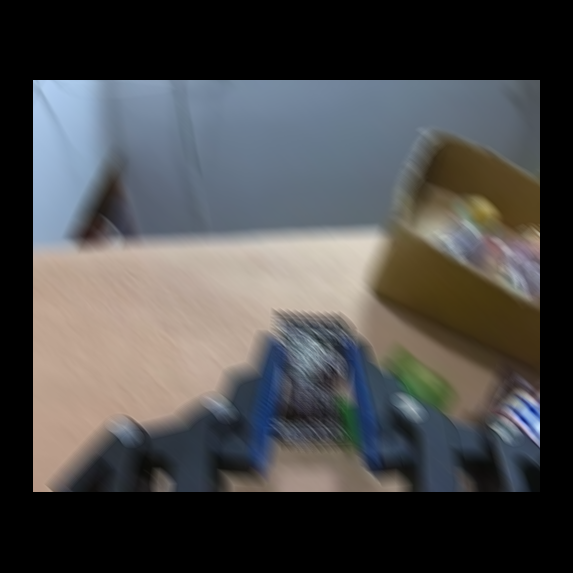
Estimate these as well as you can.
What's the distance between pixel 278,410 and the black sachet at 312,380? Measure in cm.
roughly 1.8 cm

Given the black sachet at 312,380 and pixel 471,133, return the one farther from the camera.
pixel 471,133

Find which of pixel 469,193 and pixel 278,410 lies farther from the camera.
pixel 469,193

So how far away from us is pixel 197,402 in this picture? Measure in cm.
roughly 15.5 cm

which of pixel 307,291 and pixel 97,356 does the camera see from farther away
pixel 307,291

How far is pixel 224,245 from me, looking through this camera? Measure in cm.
roughly 22.0 cm

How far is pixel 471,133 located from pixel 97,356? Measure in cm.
roughly 75.7 cm

